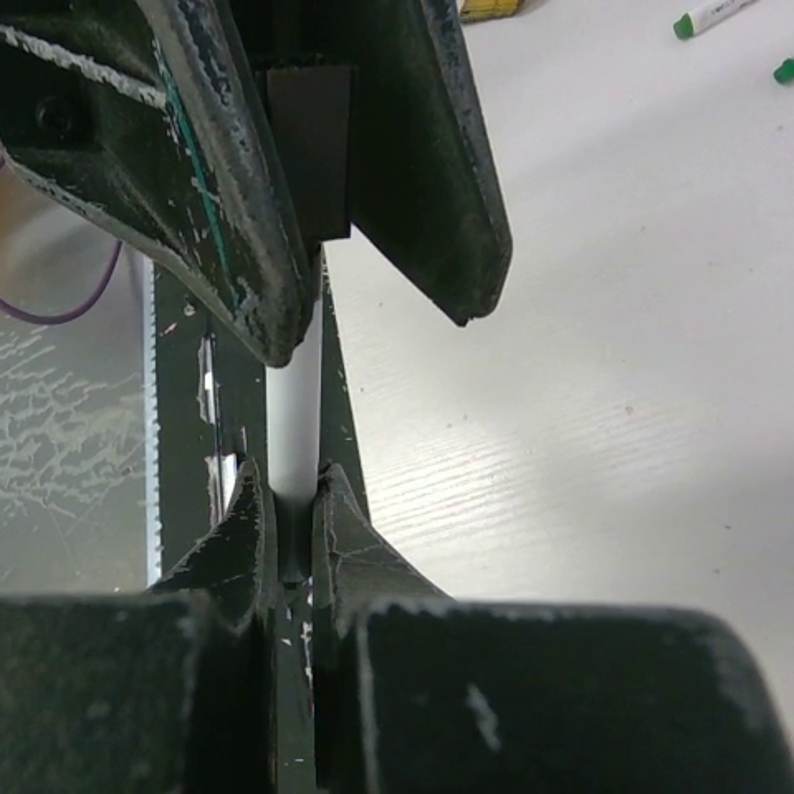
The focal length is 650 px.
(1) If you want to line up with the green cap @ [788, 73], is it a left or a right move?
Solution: right
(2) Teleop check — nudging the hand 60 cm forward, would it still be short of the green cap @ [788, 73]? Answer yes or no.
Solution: no
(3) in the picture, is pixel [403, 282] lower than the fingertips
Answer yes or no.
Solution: no
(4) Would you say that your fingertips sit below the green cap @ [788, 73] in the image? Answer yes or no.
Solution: yes
